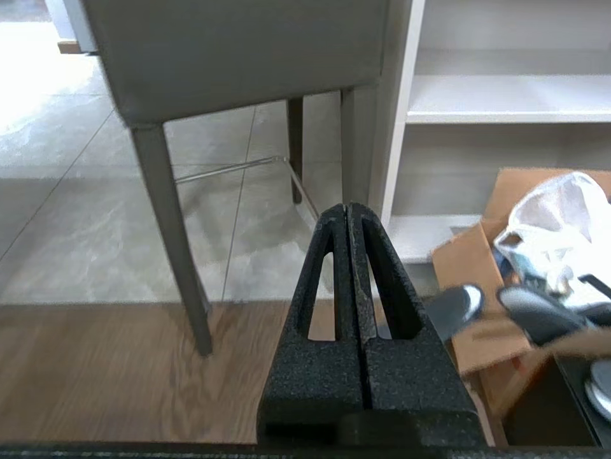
Question: I need the actual distance from the surface at (547, 372) to the surface at (103, 241), not the on-screen one.
A: 645 mm
B: 1737 mm
C: 1059 mm
D: 393 mm
Answer: C

Question: I need the actual distance from the surface at (46, 162) to the surface at (570, 131), not the on-screen one.
A: 1617 mm
B: 973 mm
Answer: A

Question: I need the actual distance from the surface at (547, 437) to the surface at (35, 243), not the on-screen one.
A: 2170 mm
B: 1232 mm
Answer: B

Question: Determine whether the surface at (133, 372) is positioned farther from the camera than the surface at (547, 372).
A: Yes
B: No
Answer: A

Question: Answer this for the image: the surface at (547, 437) closer to the camera than the surface at (35, 243)?
A: Yes
B: No
Answer: A

Question: What distance is the surface at (46, 162) from the camera at?
A: 752 mm
B: 1415 mm
Answer: B

Question: Please tell me the depth of the surface at (103, 241) as seen from the camera.
A: 2331 mm
B: 1118 mm
Answer: B

